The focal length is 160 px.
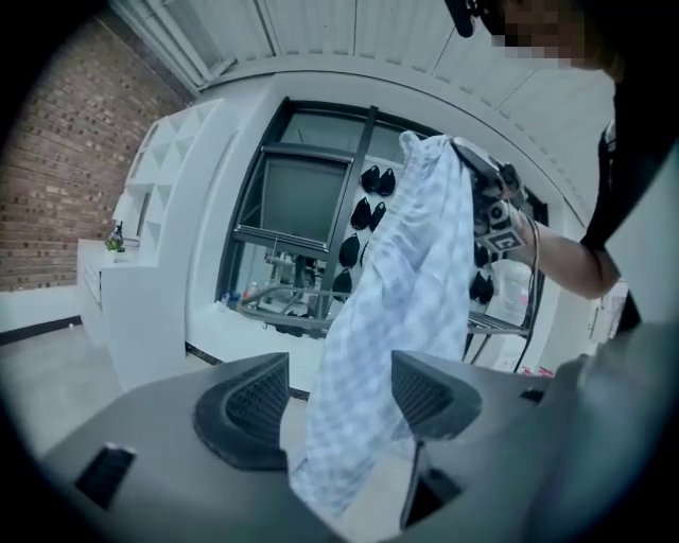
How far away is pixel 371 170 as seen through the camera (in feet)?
3.931

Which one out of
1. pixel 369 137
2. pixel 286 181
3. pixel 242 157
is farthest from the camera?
pixel 286 181

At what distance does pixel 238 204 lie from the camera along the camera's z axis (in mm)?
1157

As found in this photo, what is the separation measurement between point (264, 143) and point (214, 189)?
66.4 centimetres

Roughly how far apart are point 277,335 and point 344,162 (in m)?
1.488

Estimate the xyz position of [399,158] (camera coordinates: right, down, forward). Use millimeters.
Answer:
(574, -1116, 1311)

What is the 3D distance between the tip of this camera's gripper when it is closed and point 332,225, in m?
1.144

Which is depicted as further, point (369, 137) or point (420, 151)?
point (369, 137)

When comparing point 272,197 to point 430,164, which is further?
point 272,197

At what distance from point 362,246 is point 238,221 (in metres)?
1.066

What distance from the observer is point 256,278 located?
1440 millimetres

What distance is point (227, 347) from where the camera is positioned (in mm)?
953

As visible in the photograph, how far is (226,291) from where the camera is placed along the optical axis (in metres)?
1.288

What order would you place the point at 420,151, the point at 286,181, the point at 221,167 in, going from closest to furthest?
the point at 420,151
the point at 221,167
the point at 286,181

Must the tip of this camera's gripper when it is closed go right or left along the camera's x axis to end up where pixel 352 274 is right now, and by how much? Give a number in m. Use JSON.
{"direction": "right", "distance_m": 0.093}

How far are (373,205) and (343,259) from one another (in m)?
0.528

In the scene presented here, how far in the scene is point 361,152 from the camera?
1133 millimetres

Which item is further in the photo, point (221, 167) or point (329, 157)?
point (329, 157)

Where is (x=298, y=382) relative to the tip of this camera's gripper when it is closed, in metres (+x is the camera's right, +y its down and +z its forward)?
(-0.296, 0.704, 0.856)

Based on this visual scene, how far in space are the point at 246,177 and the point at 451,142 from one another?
1.520 metres

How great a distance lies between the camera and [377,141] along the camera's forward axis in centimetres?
130.3

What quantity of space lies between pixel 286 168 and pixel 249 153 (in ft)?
1.178

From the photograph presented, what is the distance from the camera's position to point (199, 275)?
966 mm

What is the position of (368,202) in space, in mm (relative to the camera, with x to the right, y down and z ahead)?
(237, -595, 1262)

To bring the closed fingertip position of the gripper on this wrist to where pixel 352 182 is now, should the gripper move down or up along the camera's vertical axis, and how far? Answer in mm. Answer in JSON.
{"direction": "up", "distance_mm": 755}

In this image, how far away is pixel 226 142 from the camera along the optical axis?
0.812 metres

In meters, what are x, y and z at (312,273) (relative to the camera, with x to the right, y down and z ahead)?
(-0.242, 0.000, 1.381)
